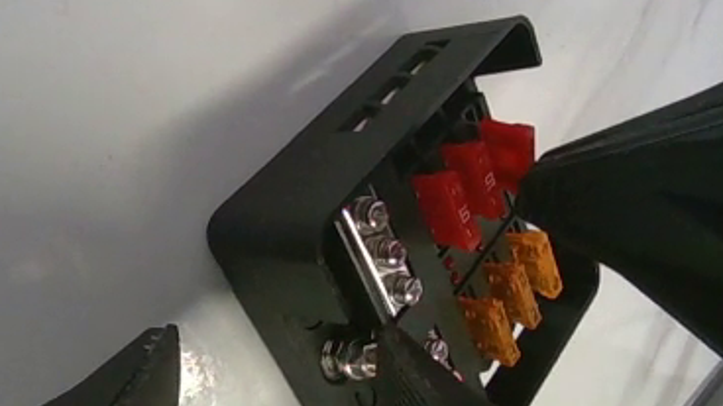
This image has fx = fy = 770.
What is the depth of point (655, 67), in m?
0.31
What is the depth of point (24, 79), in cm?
13.2
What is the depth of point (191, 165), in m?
0.16
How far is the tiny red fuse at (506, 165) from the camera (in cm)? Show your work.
Actual size: about 1.5 cm
Opposite edges: (506, 124), (506, 189)
Size in pixels = 189 - 124 = 65 px
Depth = focal length * actual size / size in pixels = 770 * 1.5 / 65 = 17.8 cm
